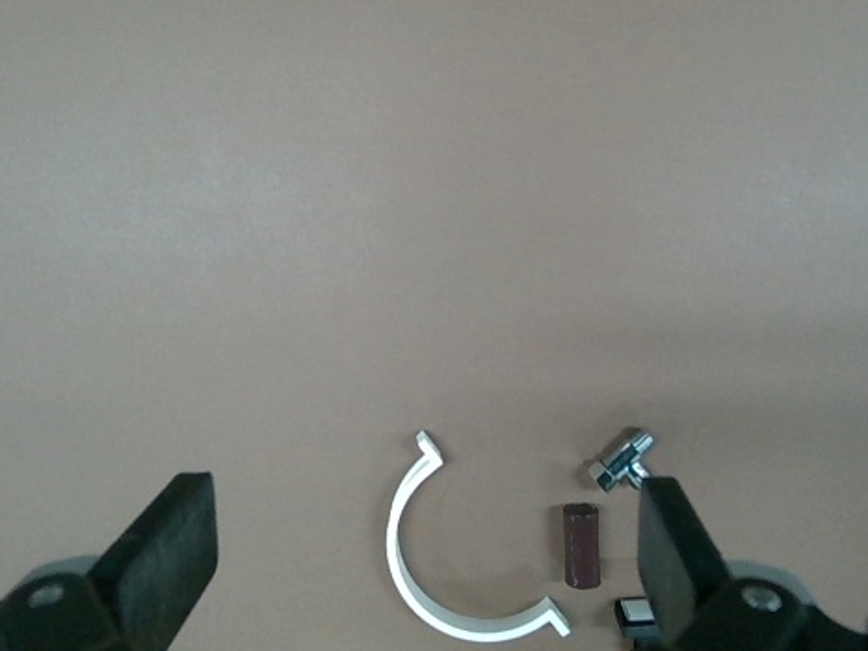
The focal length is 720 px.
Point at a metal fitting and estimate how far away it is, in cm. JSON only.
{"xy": [621, 456], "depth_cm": 58.8}
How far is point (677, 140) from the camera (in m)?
0.612
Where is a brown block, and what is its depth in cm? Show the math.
Position in the image: (582, 545)
Edge pixels: (582, 503), (582, 588)
Span in pixels = 588 - 503 = 85 px
Physical span ≈ 6.6 cm
Depth = focal length · physical span / span in pixels = 720 · 6.6 / 85 = 55.9 cm
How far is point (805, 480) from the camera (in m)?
0.612
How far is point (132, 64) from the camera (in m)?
0.593
